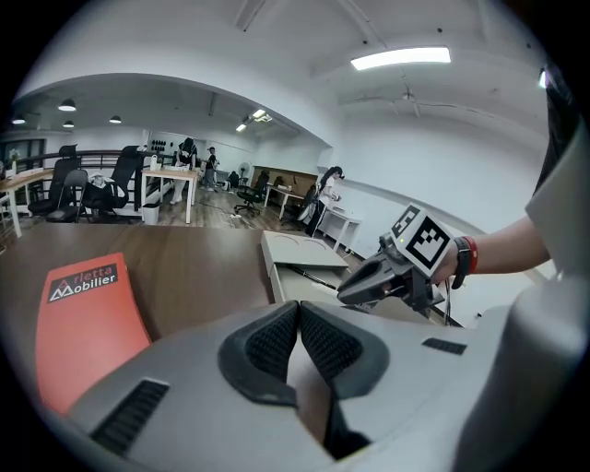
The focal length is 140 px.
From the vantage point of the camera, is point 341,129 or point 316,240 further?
point 341,129

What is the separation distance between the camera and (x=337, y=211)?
2.677 metres

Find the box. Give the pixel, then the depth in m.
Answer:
(297, 249), 0.402 m

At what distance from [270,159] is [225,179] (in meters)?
1.921

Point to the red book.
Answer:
[87,317]

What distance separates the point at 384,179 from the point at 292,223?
2.282 m

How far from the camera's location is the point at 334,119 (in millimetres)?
2414

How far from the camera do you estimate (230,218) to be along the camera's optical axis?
8.356 ft

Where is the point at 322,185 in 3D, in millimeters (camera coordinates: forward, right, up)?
(2299, 454, 856)

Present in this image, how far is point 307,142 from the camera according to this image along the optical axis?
359.0cm

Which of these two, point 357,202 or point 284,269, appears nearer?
point 284,269

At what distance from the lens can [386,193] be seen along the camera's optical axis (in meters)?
2.263

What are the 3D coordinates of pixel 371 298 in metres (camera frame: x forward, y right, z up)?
(0.186, 0.116, -0.096)

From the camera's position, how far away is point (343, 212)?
266.4cm

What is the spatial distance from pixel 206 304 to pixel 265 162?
18.468ft

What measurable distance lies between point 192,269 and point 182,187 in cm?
315.2

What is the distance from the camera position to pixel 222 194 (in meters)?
4.221

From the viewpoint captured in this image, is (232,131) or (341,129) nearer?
(341,129)

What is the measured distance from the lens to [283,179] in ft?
14.745
